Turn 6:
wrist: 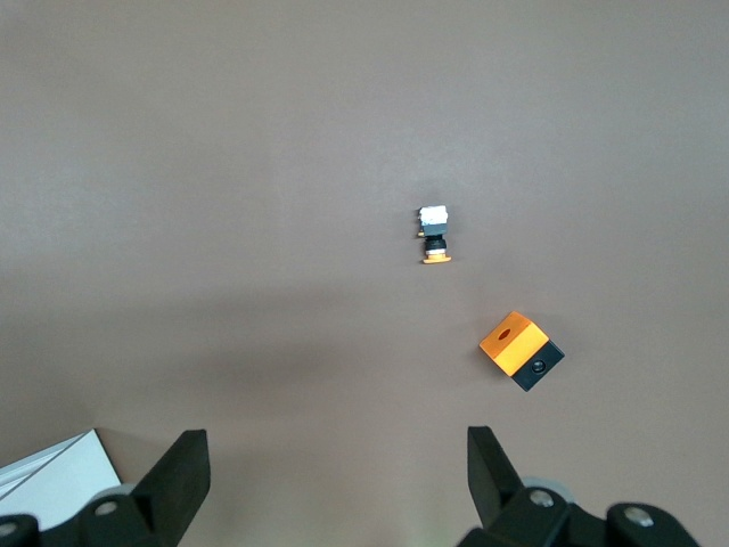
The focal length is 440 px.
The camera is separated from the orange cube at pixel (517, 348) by 0.569 m.
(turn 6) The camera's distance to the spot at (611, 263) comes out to 0.631 m.
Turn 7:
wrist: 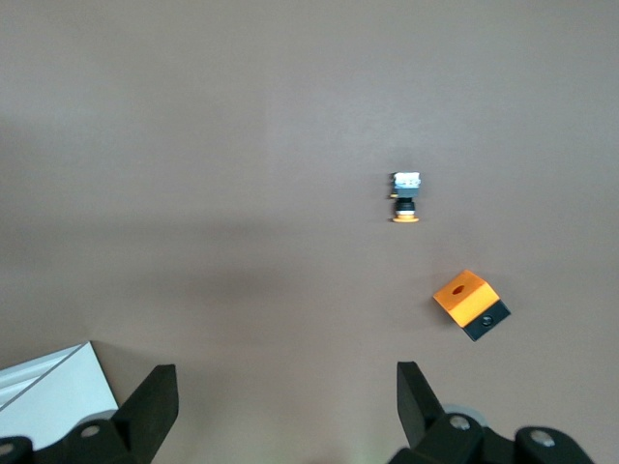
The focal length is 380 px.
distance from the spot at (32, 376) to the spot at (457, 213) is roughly 0.726 m
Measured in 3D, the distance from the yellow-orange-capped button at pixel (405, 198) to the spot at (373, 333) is 0.236 m.
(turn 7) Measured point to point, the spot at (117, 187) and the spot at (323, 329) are 0.407 m apart.
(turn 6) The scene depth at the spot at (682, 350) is 0.649 m.
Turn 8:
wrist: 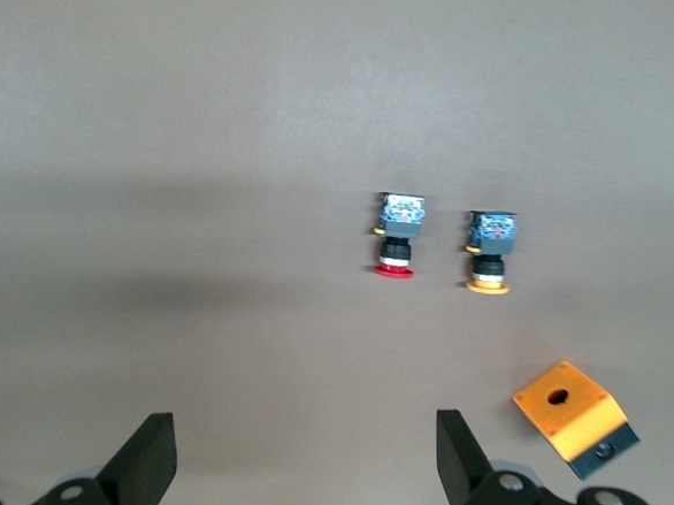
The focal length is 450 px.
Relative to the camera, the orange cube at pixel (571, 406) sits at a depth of 0.429 m.
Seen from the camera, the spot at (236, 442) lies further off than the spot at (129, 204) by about 0.065 m.
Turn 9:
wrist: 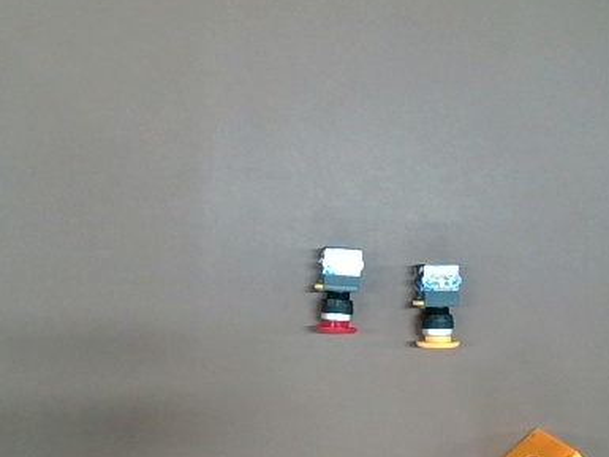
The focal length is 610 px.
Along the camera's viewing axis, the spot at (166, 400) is 0.549 m out.
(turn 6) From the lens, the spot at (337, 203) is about 0.617 m away.
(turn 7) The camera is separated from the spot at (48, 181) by 0.588 m.
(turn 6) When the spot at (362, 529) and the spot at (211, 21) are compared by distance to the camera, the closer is the spot at (211, 21).
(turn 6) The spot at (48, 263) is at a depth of 0.624 m.
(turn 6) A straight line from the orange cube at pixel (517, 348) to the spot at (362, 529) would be 0.381 m long.
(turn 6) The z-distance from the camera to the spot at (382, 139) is 0.607 m.
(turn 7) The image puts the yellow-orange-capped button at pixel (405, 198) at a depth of 0.577 m.
